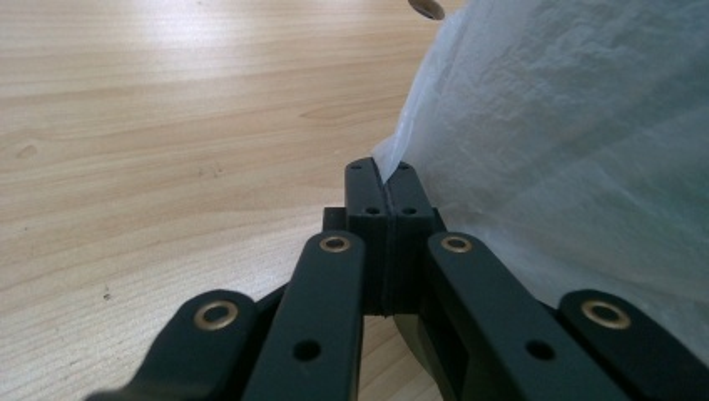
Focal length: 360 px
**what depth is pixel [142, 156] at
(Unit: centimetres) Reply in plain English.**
The scene depth at pixel [142, 156] is 20.6 centimetres.

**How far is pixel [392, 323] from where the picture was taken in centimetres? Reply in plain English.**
From the viewpoint of this photo, pixel [392, 323] is 20.3 centimetres away.

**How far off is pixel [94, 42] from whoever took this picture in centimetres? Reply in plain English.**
Measured from the camera, pixel [94, 42] is 23.6 centimetres away.

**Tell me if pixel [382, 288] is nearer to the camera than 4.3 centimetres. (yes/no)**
No

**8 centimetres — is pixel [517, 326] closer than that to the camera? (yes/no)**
Yes

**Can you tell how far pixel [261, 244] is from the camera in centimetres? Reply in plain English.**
Looking through the camera, pixel [261, 244] is about 20.2 centimetres away.

